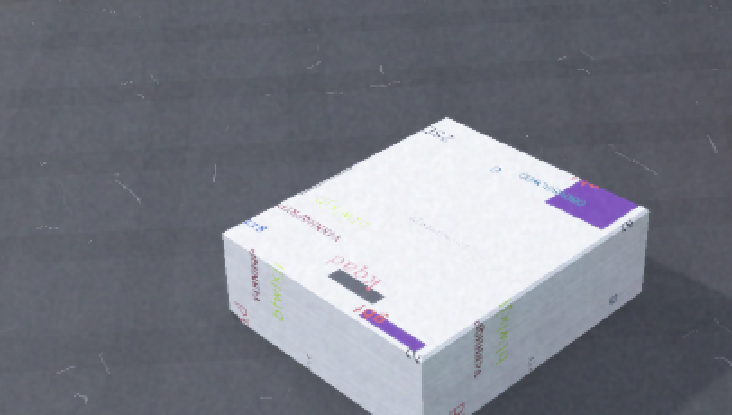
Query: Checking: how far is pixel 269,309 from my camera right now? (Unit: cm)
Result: 33.4 cm.
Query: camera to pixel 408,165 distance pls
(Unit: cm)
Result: 36.3 cm.
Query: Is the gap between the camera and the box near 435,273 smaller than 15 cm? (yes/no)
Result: No.
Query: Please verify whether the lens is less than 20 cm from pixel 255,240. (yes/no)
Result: No.
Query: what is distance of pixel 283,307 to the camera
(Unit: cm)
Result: 32.8 cm.
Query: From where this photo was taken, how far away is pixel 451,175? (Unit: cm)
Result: 35.7 cm.
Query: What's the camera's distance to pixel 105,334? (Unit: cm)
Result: 34.6 cm.
